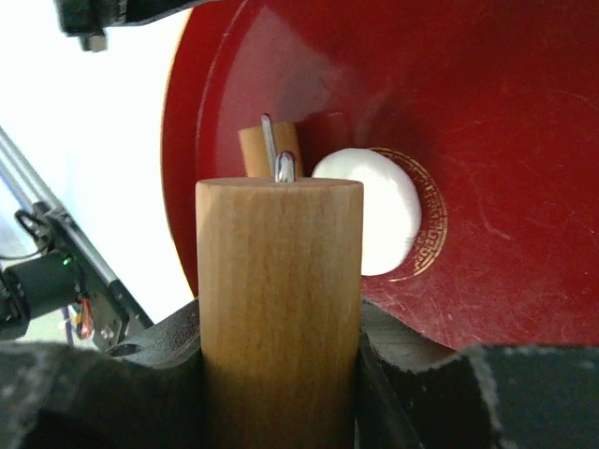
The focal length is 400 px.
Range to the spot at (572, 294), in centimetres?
16.6 centimetres.
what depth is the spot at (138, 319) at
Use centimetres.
38.9 centimetres.
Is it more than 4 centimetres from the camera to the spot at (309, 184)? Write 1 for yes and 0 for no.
1
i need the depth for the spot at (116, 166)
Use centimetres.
35.5 centimetres.
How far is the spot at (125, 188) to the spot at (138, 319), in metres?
0.131 metres.
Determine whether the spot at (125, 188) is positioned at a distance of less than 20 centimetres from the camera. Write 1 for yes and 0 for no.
0
